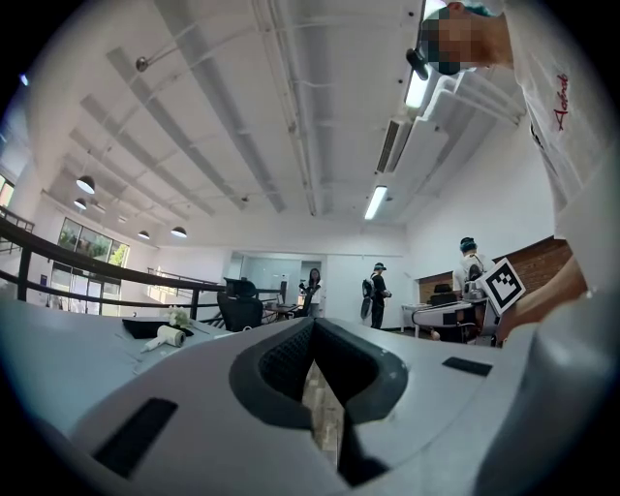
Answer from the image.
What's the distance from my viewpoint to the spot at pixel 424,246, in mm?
3218 mm
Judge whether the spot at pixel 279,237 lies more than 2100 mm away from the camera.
Yep
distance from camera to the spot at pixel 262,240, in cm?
464 cm
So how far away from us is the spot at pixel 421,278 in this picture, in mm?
3287 mm
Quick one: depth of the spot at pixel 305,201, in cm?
429 cm
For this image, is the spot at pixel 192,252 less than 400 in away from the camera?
Yep
